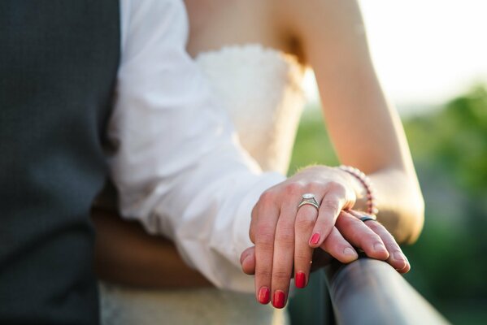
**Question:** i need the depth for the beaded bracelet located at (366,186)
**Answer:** 97.4 cm

